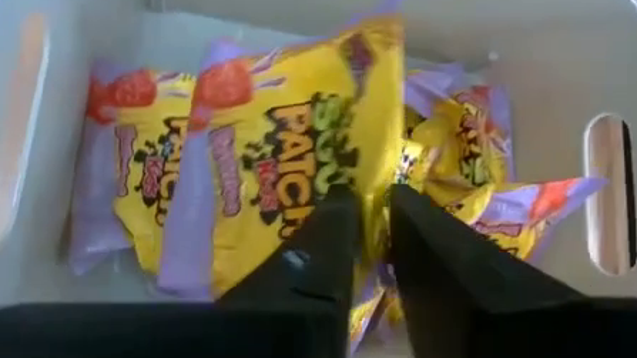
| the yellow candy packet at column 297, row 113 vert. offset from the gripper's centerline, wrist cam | Up 1.6 cm |
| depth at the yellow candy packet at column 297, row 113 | 12.3 cm |
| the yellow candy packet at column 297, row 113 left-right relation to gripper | Left |
